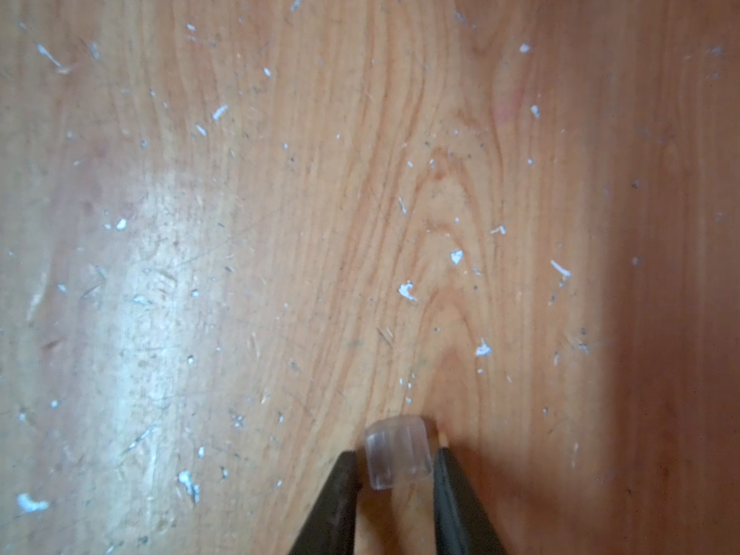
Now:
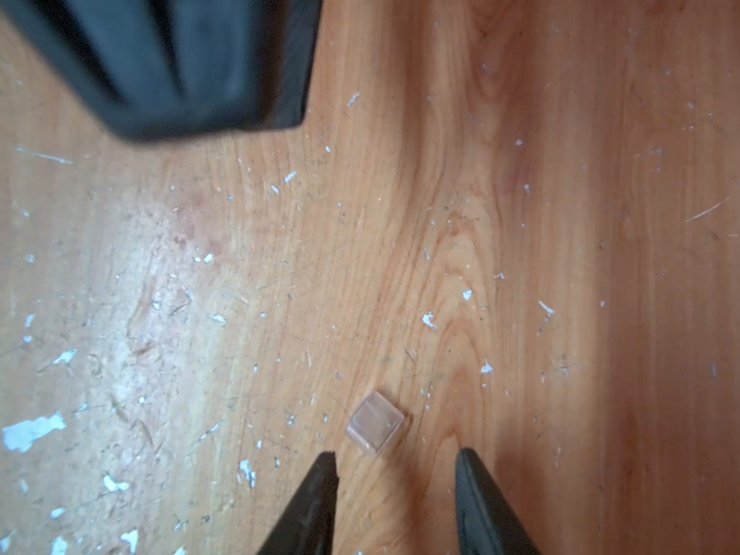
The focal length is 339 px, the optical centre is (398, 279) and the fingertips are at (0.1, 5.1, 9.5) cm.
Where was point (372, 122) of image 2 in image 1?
[324, 31]
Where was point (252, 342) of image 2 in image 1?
[184, 328]
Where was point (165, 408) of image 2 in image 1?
[85, 413]
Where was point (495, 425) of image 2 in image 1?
[495, 419]
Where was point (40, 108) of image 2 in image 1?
out of view
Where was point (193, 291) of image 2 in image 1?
[106, 268]
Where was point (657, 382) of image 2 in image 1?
[705, 358]
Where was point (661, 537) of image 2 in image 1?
[704, 547]
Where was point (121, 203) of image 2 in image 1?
[6, 158]
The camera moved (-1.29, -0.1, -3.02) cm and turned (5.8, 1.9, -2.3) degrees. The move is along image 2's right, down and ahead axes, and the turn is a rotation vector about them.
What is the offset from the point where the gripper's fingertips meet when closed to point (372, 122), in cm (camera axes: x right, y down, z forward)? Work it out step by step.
In image 1: (324, 31)
Lens distortion: small
Without the rotation = (324, 31) rotated by (-5.8, -1.9, 2.3) degrees = (326, 76)
Shift in x = 326 - 372 = -46 px
Pixels from centre = 326 - 398 = -72 px
Depth = (focal length × move right - pixels from centre × move ahead) / shift = (339 × (-1.29) - (-72) × (-3.02)) / (-46) = (-437.31 - 217.44) / (-46) = -654.75 / (-46) = 14.2 cm
Right of the camera ≈ -1.1 cm
Down from the camera ≈ -6.1 cm
Offset = (right, down, depth) - fingertips = (-1.1, -6.1, 14.2) - (0.1, 5.1, 9.5) = (-1.2, -11.2, 4.7) cm
Would the fingertips close on that exact spot? no
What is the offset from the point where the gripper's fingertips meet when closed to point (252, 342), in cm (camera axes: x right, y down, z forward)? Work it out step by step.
In image 1: (184, 328)
Lens distortion: small
Without the rotation = (184, 328) rotated by (-5.8, -1.9, 2.3) degrees = (161, 356)
Shift in x = 161 - 252 = -91 px
Pixels from centre = 161 - 398 = -237 px
Depth = (focal length × move right - pixels from centre × move ahead) / shift = (339 × (-1.29) - (-237) × (-3.02)) / (-91) = (-437.31 - 715.74) / (-91) = -1153.05 / (-91) = 12.7 cm
Right of the camera = (x - centre x) × depth / focal length = (252 - 398) × 12.7 / 339 = -5.5 cm
Down from the camera = (y - centre y) × depth / focal length = (342 - 279) × 12.7 / 339 = 2.4 cm
Offset = (right, down, depth) - fingertips = (-5.5, 2.4, 12.7) - (0.1, 5.1, 9.5) = (-5.6, -2.7, 3.2) cm
Would the fingertips close on that exact spot? no
